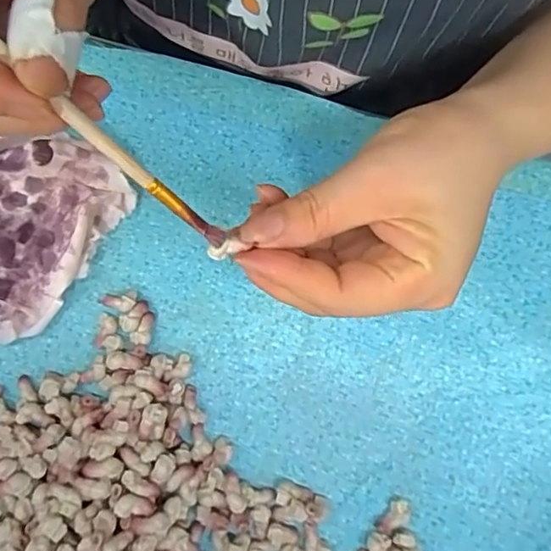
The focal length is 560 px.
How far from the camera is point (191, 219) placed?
21.4cm

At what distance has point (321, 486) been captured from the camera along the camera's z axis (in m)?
0.32

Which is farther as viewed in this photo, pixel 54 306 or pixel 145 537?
pixel 54 306

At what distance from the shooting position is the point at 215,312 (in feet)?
1.05

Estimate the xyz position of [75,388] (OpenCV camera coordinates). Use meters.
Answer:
(-0.110, 0.061, 0.303)

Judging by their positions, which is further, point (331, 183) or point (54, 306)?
point (54, 306)

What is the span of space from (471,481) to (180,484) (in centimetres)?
15.4

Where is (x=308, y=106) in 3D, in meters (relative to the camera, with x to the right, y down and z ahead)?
(0.019, -0.104, 0.336)

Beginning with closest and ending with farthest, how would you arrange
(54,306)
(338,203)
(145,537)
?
1. (338,203)
2. (145,537)
3. (54,306)

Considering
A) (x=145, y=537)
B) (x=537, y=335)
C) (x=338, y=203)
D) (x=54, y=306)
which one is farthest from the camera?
(x=537, y=335)

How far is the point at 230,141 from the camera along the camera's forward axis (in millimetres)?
330

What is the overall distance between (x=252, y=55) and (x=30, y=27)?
0.611 feet

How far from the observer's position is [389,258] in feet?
0.74

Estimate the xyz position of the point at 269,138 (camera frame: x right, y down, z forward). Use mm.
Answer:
(-5, -83, 332)

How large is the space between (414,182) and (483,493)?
7.63 inches

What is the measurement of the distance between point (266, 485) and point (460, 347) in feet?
0.42

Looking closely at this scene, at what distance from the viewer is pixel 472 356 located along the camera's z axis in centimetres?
33.1

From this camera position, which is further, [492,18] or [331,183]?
[492,18]

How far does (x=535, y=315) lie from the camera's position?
33.6cm

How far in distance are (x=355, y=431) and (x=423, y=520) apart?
5.5cm

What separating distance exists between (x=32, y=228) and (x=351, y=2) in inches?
8.24

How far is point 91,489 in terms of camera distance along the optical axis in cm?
27.5

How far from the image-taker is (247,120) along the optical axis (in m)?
0.33
